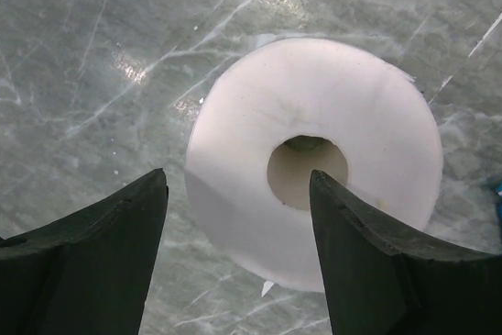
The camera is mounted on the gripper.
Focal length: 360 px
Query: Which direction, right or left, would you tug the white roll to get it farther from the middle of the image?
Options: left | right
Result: right
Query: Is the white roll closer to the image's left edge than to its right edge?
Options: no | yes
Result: no
